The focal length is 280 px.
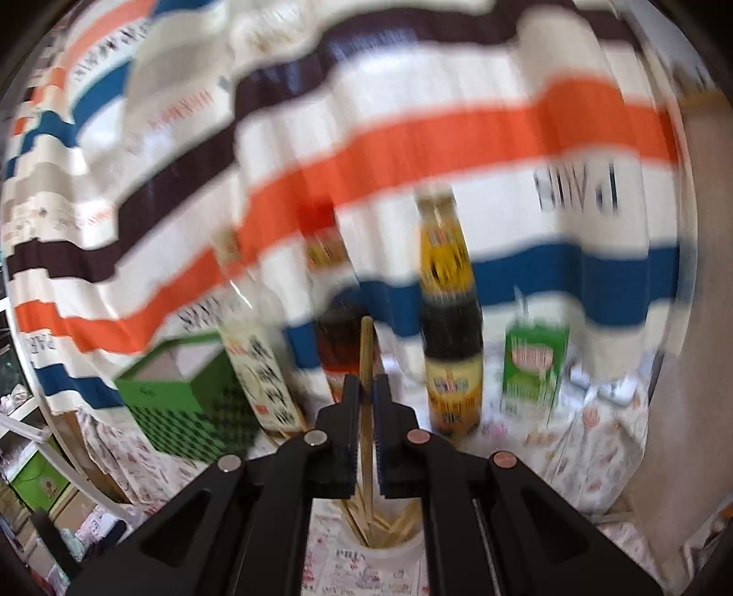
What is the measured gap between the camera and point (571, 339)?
0.236 meters

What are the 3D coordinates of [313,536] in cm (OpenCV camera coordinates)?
(-7.3, 32.3, 29.8)

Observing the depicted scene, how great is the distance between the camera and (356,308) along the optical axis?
263 millimetres

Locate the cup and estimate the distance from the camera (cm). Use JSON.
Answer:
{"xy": [390, 550], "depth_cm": 19.7}

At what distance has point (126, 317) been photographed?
30.6 cm

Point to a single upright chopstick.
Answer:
(367, 349)

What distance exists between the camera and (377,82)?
18.2 centimetres

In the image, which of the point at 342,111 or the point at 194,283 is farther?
the point at 194,283

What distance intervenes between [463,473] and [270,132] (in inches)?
11.66

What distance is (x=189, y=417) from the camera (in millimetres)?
251

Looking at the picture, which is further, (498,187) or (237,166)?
(237,166)

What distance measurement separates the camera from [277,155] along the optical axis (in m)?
0.237

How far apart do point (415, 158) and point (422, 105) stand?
5.1 cm

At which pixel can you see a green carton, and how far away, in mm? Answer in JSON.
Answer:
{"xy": [534, 367], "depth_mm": 243}

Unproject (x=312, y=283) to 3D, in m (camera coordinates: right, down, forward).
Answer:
(-0.050, -0.025, 0.263)

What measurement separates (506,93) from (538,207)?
0.121 metres

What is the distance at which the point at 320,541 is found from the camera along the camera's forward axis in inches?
11.41

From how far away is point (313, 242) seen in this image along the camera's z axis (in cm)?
24.1

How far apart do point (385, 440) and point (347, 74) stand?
0.882 ft

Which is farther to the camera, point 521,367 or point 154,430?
point 154,430
